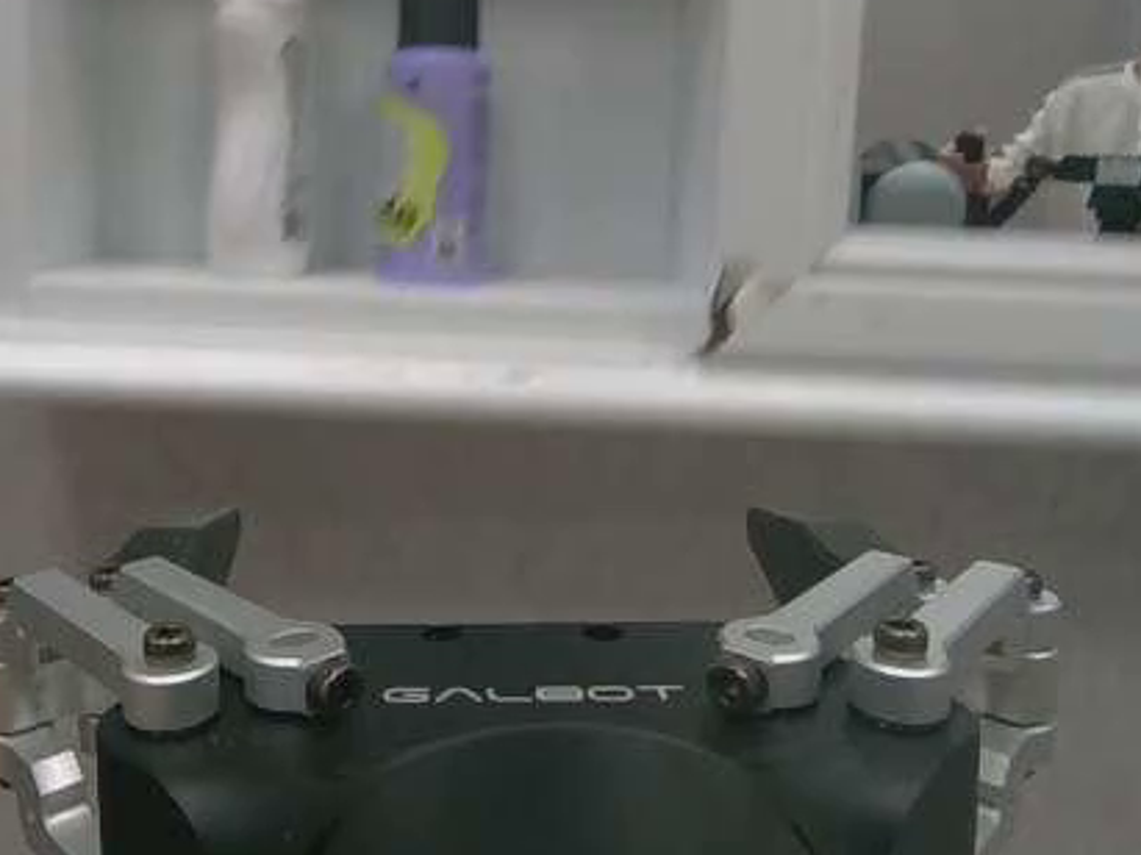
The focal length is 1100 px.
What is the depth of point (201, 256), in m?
0.509
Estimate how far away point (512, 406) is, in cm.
39.6
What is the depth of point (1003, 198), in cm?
43.0
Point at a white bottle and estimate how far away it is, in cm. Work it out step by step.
Position in the image: (259, 6)
Edges: (217, 94), (303, 94)
Apparent span = 303 - 217 = 86 px
Physical span ≈ 3.4 cm
Depth = focal length * physical span / apparent span = 1100 * 3.4 / 86 = 43.5 cm
